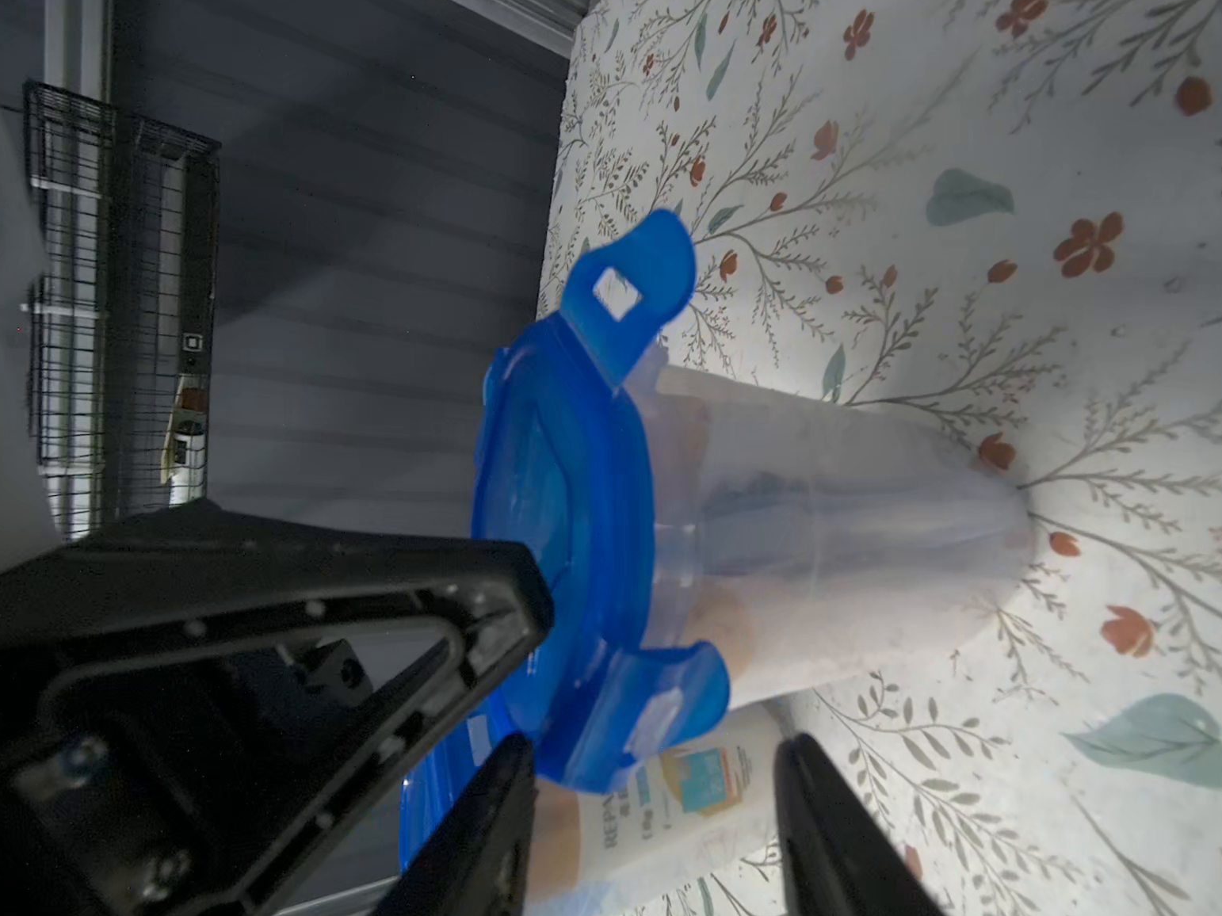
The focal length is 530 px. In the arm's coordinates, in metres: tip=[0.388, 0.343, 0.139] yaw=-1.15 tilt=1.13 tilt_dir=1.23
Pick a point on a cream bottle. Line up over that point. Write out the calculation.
Cream bottle: pixel (670, 807)
Going straight down, the gripper lands at: (1015, 691)
Offset right in the picture ≈ -0.091 m
Offset up in the picture ≈ -0.044 m
Picture right, in the arm's axes = (cos(yaw), sin(yaw)) = (cos(-1.15), sin(-1.15)) = (0.408, -0.913)
Picture up, in the arm's axes = (-sin(yaw), cos(yaw)) = (0.913, 0.408)
Move = offset right × picture right + offset up × picture up = -0.091 × (0.408, -0.913) + (-0.044) × (0.913, 0.408) = (-0.077, 0.065) m
New position = tip + move = (0.388, 0.343) + (-0.077, 0.065) = (0.311, 0.408) m
Length of the move = √((-0.077)² + 0.065²) = 0.101 m
Lined up to begin with (within 0.02 m)? 0.101 ≥ 0.02, so no
